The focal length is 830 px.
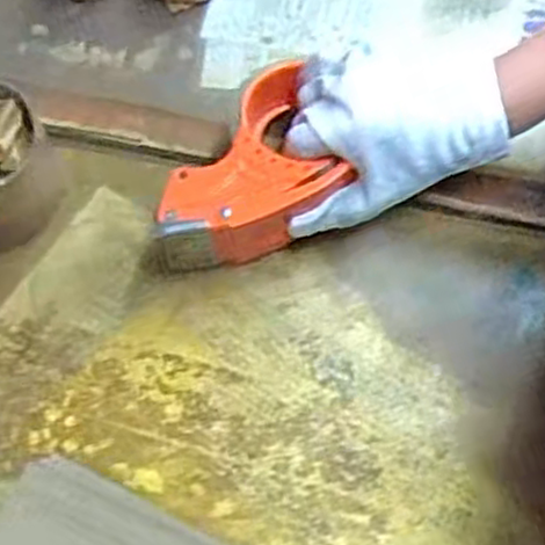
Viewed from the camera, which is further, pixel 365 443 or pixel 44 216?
pixel 44 216

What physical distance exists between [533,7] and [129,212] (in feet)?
1.13

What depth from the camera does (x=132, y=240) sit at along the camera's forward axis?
0.56m

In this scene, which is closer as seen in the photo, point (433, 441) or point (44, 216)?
point (433, 441)

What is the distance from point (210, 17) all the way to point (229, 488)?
342 millimetres

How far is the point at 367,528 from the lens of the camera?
18.96 inches

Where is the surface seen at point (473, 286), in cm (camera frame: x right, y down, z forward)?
(13.0, 0.9, 53.2)

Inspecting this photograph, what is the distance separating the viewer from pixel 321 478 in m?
0.49

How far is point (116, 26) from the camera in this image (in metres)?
0.62

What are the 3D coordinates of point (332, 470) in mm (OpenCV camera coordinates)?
(35, 114, 492)

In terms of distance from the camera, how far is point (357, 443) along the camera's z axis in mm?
497

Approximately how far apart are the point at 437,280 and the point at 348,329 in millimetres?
68

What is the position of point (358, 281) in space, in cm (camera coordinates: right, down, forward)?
(5.6, 0.5, 53.6)

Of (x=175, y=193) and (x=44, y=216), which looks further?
(x=44, y=216)

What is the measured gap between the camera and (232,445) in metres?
0.50

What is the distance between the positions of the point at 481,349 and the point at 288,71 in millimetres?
218

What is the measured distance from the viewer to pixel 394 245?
54.6cm

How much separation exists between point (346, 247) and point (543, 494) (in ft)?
0.62

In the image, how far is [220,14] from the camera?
24.29 inches

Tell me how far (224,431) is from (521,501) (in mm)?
176

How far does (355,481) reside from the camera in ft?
1.60
